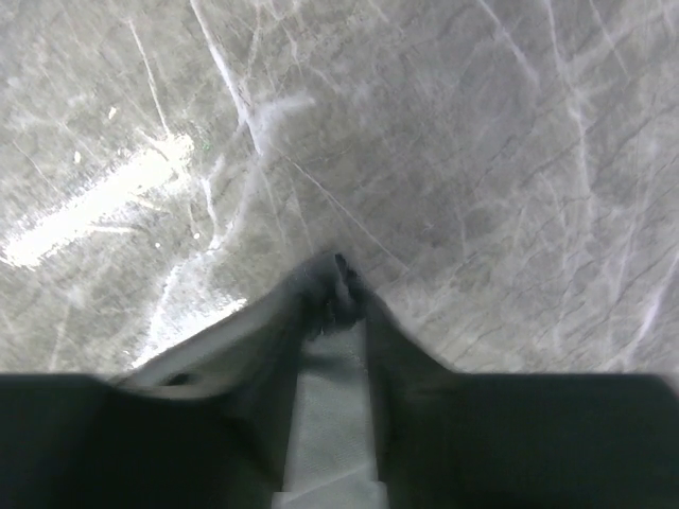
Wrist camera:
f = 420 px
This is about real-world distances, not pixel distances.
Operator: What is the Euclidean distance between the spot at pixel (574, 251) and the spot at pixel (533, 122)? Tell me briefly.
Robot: The distance is about 5.5 centimetres.
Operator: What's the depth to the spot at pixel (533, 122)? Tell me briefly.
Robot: 13.8 centimetres or so.
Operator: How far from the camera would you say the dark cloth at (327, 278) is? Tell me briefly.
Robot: Approximately 15.1 centimetres.
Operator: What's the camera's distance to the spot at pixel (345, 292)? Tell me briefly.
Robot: Depth: 15.3 centimetres.
